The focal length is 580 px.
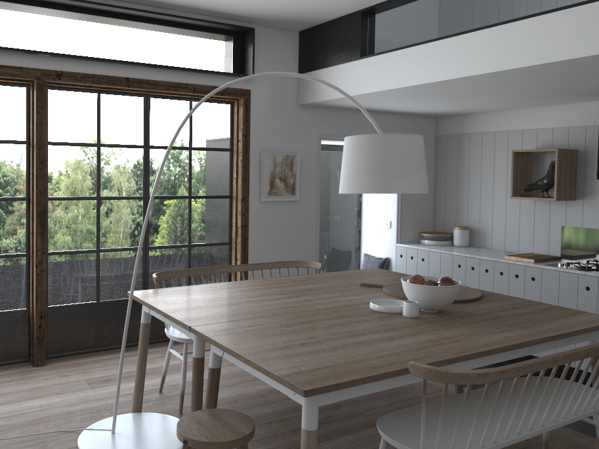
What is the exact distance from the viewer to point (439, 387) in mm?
4231

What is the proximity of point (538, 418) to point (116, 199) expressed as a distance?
3.45 m

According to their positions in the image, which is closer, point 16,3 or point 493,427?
point 493,427

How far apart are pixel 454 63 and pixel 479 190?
96.2 inches

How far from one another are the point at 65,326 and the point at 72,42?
225cm

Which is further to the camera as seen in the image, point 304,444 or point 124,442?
point 124,442

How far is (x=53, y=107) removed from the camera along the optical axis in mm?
4357

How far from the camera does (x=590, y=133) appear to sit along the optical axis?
5215mm

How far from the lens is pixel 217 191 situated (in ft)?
17.2

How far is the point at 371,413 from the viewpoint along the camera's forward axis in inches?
147

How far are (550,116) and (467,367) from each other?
370 cm

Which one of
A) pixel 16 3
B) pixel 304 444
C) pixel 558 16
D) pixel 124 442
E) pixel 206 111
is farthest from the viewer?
pixel 206 111

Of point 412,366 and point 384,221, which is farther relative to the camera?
point 384,221

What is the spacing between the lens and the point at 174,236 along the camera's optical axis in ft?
16.5

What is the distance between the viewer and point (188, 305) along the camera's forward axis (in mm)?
3196

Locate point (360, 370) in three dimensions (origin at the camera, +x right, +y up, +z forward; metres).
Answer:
(0.23, -0.55, 2.23)

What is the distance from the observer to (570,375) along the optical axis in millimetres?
4875

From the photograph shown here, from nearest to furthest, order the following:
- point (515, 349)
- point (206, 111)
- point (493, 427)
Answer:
1. point (493, 427)
2. point (515, 349)
3. point (206, 111)

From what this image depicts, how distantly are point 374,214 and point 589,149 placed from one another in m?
2.27

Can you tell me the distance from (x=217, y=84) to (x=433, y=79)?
74.2 inches

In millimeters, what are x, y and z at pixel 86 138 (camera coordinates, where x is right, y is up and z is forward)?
(-1715, 690, 4524)

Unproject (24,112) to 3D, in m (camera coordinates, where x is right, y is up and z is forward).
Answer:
(-2.09, 0.85, 4.24)

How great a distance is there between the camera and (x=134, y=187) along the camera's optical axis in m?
4.79
